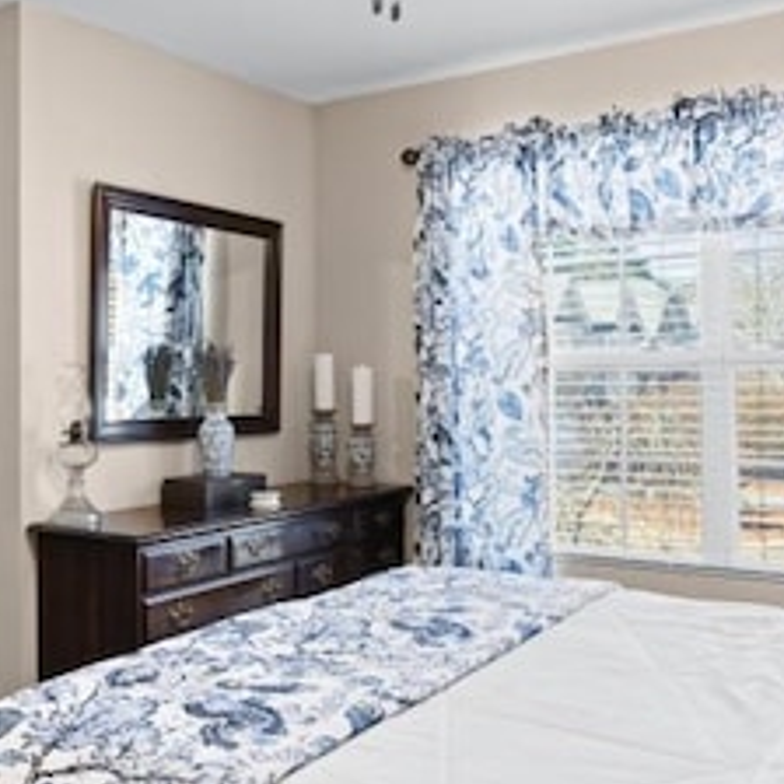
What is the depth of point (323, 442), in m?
4.305
